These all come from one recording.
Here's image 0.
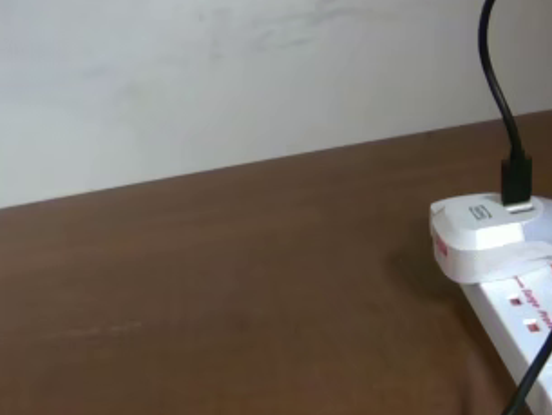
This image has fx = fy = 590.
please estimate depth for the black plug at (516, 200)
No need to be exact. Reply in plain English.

The black plug at (516, 200) lies at roughly 37 cm from the camera.

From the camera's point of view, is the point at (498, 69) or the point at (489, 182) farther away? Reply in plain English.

Out of the point at (489, 182) and the point at (498, 69), the one further from the camera is the point at (498, 69).

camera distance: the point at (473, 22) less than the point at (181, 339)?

Nope.

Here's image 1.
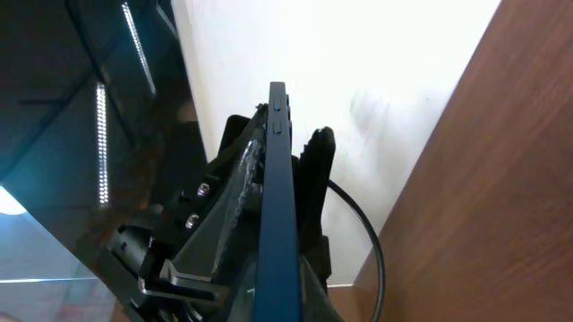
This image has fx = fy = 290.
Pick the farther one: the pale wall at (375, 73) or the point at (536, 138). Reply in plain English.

Depth comparison of the pale wall at (375, 73) and the point at (536, 138): the farther is the pale wall at (375, 73).

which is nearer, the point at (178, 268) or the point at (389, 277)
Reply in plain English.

In the depth comparison of the point at (178, 268) and the point at (389, 277), the closer one is the point at (178, 268).

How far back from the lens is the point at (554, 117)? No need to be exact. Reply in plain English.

The point at (554, 117) lies at roughly 28 cm from the camera.

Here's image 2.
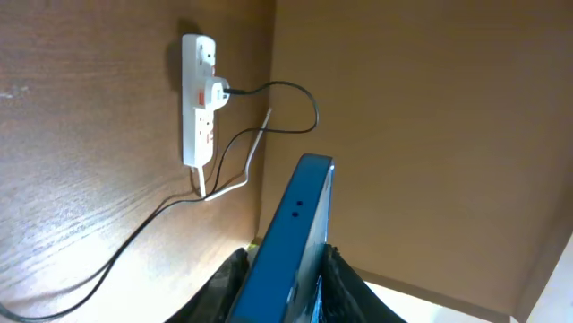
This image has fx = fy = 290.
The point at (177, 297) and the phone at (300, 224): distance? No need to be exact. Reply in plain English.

Measured in 3D, the distance from the point at (177, 297) to the phone at (300, 224) is 57 cm.

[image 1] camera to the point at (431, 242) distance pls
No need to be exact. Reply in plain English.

The point at (431, 242) is at a depth of 49 cm.

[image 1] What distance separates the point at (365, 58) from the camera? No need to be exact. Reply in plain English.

The image puts the point at (365, 58) at a depth of 39 cm.

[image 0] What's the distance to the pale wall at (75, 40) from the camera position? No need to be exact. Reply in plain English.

The camera is separated from the pale wall at (75, 40) by 55 cm.

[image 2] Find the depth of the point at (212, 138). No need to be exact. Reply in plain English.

The point at (212, 138) is at a depth of 57 cm.

